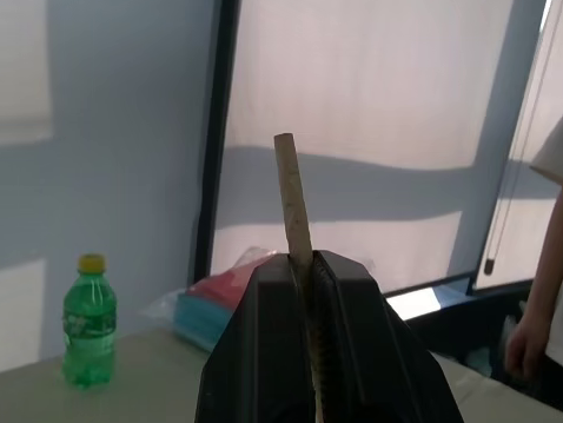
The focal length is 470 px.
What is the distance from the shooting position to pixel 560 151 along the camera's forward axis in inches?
33.80

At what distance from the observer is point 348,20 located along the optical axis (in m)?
1.044

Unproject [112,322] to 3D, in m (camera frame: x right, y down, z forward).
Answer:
(-0.194, 0.128, 0.519)

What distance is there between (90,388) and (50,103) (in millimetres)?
427

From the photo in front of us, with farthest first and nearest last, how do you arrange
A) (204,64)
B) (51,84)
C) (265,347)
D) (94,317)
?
(204,64), (51,84), (94,317), (265,347)

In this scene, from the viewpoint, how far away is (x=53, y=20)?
66.5 centimetres

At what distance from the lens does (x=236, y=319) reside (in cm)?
7.2

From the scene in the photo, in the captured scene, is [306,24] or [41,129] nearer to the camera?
[41,129]

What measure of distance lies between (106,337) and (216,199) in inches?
18.80

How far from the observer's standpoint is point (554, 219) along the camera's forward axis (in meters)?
0.866

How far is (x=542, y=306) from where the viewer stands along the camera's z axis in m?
0.850

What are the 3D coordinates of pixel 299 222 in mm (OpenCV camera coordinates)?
(4, 2, 100)

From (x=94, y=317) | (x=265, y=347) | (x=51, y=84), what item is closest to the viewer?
(x=265, y=347)

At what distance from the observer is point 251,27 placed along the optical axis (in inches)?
35.40

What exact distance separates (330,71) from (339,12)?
0.123 meters

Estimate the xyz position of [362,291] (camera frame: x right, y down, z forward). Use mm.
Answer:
(13, 13, 77)

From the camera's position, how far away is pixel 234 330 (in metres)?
0.070

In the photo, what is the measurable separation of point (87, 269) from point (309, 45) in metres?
0.698

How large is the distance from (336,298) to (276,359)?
17 mm

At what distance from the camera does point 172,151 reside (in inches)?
33.86

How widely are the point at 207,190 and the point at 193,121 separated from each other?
0.467 ft

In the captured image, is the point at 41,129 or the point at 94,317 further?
the point at 41,129

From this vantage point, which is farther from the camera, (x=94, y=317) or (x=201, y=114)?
(x=201, y=114)
